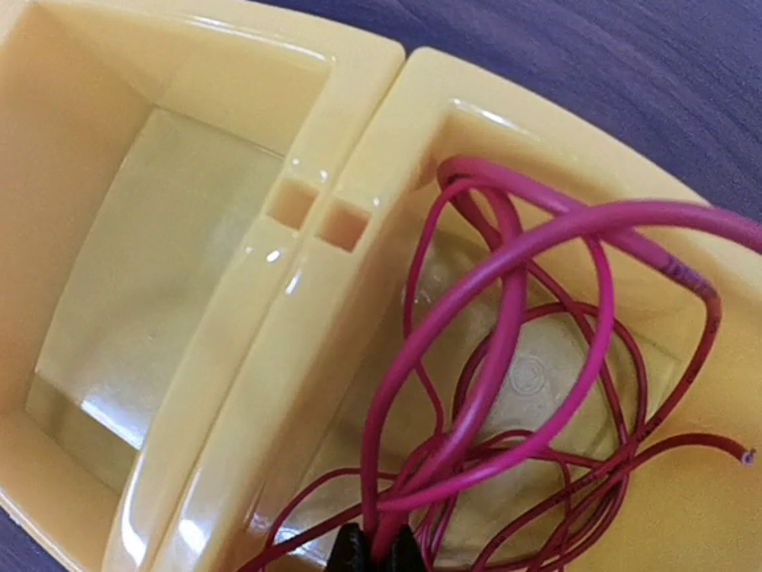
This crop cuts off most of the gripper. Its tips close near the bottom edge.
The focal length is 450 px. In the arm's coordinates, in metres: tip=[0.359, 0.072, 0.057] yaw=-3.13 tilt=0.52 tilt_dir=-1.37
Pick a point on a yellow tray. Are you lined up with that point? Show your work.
Yellow tray: at (184, 179)
Spot straight below the gripper: (387, 491)
Offset right in the picture ≈ -0.072 m
Offset up in the picture ≈ 0.108 m
Picture right, in the arm's axes = (cos(yaw), sin(yaw)) = (cos(-3.13), sin(-3.13)) = (-1.000, -0.012)
Picture up, in the arm's axes = (-sin(yaw), cos(yaw)) = (0.012, -1.000)
Move = offset right × picture right + offset up × picture up = -0.072 × (-1.000, -0.012) + 0.108 × (0.012, -1.000) = (0.073, -0.107) m
Target = tip + move = (0.359, 0.072) + (0.073, -0.107) = (0.432, -0.035) m
Distance to move = √(0.073² + (-0.107)²) = 0.130 m
Lined up (within 0.02 m)? 0.130 ≥ 0.02, so no
